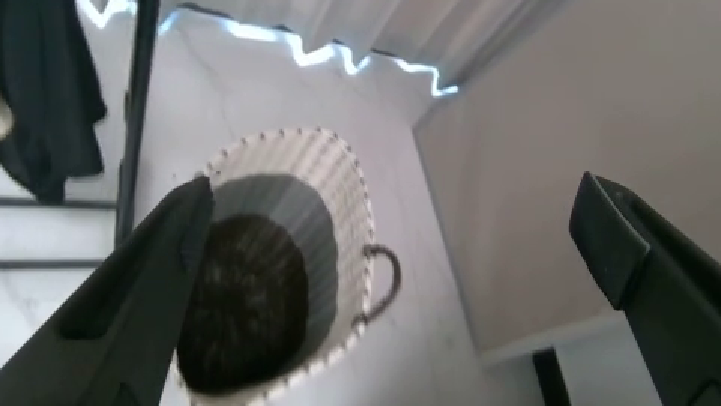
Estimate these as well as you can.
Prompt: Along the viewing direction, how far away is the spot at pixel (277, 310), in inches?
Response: 44.8

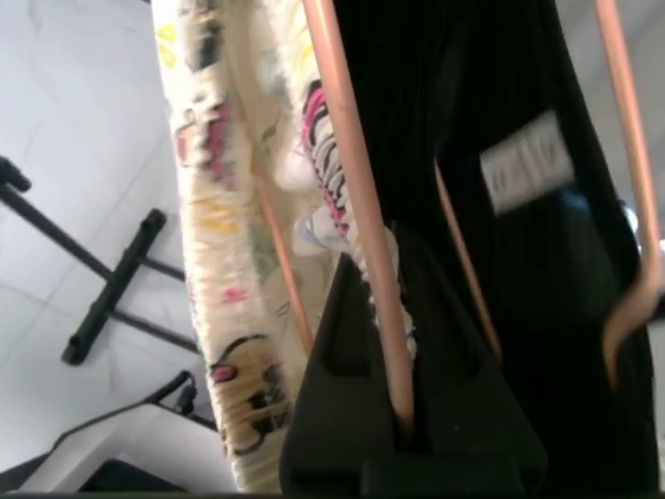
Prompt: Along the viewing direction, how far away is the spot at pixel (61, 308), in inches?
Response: 42.4

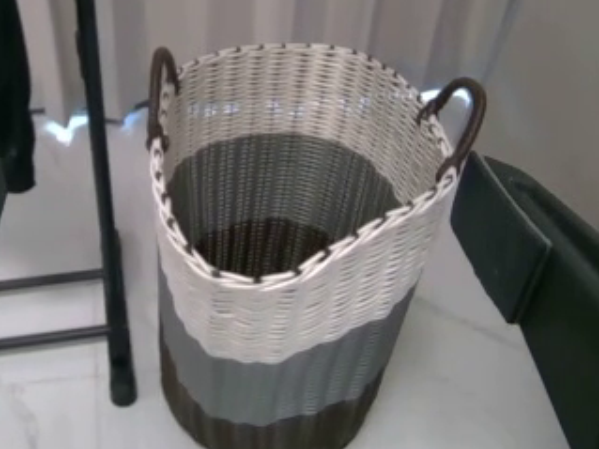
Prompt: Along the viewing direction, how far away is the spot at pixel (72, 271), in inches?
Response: 43.6

